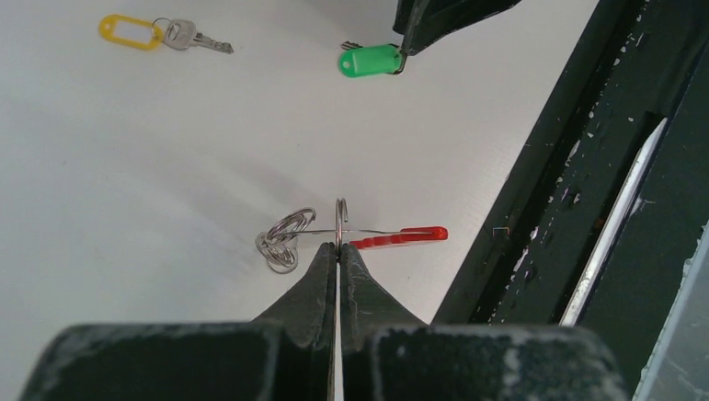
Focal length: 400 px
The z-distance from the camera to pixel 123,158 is 11.3 inches.
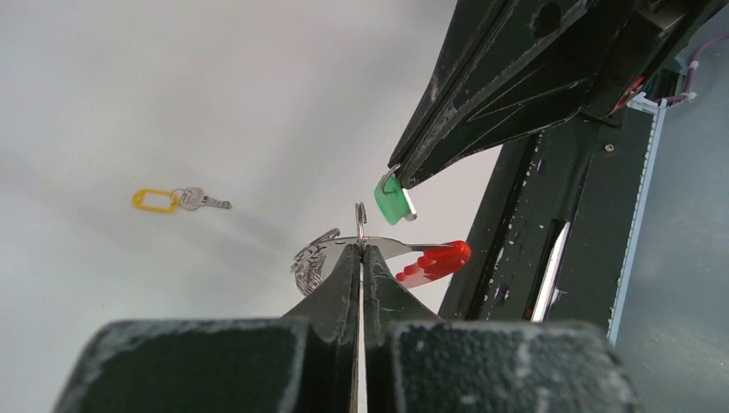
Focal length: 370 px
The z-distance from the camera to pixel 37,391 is 12.7 inches.
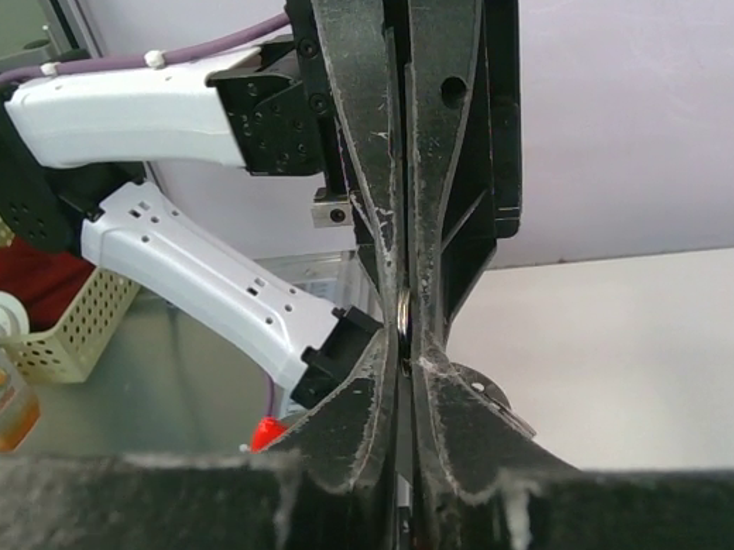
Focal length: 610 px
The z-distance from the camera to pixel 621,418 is 21.2 inches.
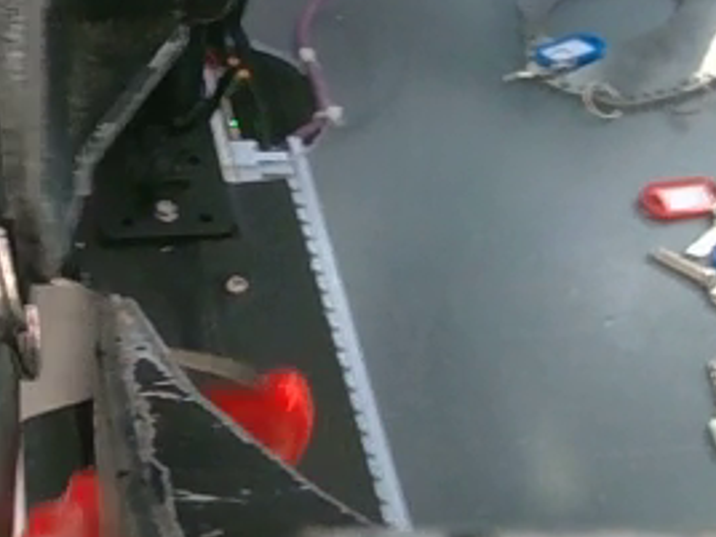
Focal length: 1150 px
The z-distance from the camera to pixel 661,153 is 27.6 inches.
